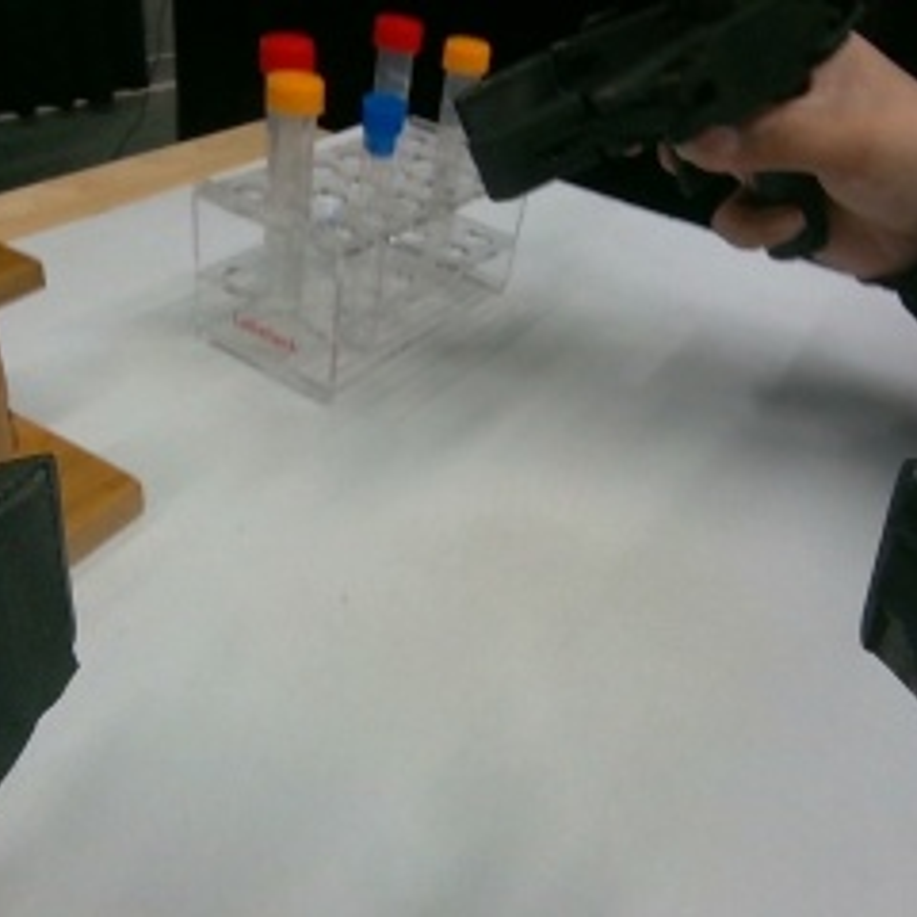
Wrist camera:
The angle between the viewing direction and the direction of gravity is 53°.
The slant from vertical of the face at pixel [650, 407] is 90°.
